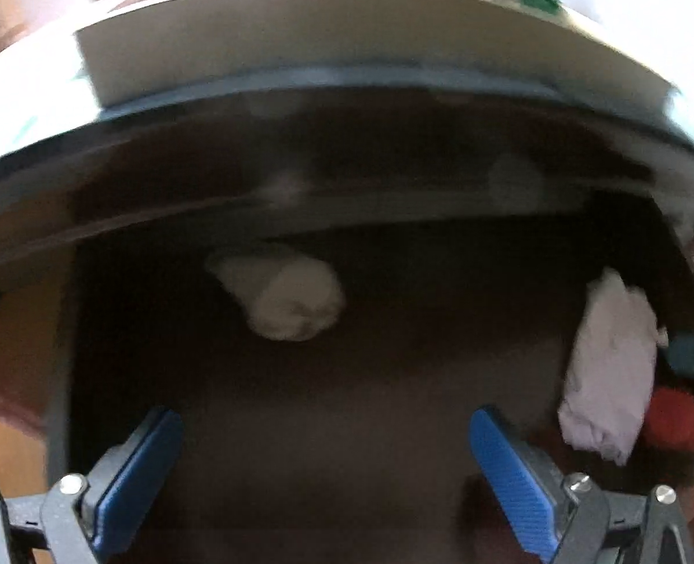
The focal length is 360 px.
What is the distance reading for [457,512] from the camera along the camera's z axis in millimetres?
201

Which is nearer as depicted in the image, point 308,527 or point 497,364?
point 308,527

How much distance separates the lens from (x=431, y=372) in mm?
257

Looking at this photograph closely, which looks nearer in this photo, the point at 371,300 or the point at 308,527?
the point at 308,527

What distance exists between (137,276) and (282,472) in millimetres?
200

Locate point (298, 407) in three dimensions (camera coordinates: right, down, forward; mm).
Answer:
(-33, 86, 236)

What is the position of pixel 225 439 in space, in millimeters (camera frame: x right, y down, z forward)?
(-82, 107, 217)

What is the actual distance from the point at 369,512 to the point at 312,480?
44 mm

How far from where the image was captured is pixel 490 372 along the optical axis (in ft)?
0.847

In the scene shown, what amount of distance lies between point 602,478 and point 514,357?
0.462 ft

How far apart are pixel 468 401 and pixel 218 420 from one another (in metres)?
0.182

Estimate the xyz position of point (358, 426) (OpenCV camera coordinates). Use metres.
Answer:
(0.009, 0.099, 0.232)

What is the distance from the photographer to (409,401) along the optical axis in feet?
0.800

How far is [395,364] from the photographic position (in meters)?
0.259

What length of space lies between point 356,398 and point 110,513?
197mm

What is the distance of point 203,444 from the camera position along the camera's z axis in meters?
0.213

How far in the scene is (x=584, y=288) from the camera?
306 mm

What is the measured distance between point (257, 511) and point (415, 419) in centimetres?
12.7

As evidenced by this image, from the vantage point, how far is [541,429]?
9.18 inches

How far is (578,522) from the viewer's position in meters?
0.053
